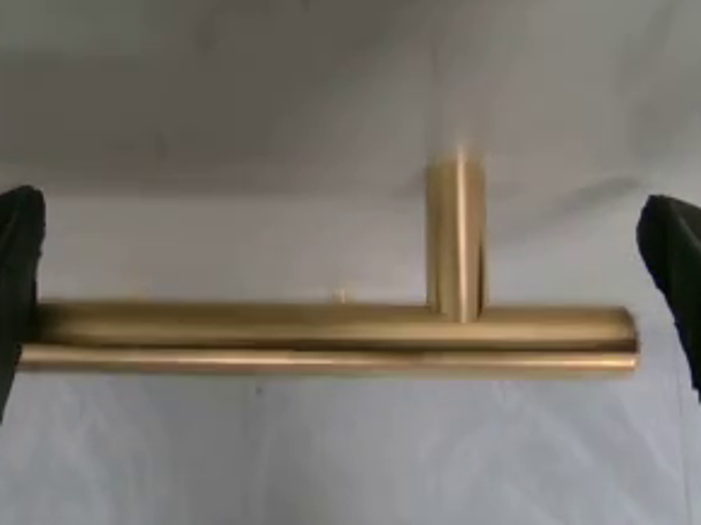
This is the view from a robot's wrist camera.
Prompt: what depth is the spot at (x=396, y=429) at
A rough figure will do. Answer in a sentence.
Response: The spot at (x=396, y=429) has a depth from the camera of 51cm.

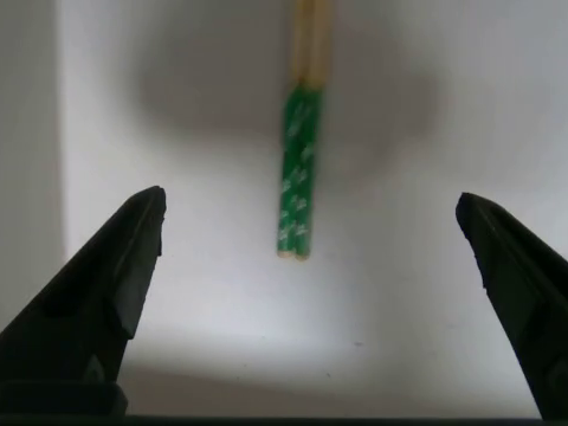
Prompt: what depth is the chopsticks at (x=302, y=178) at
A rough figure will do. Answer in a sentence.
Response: The chopsticks at (x=302, y=178) has a depth from the camera of 16cm.

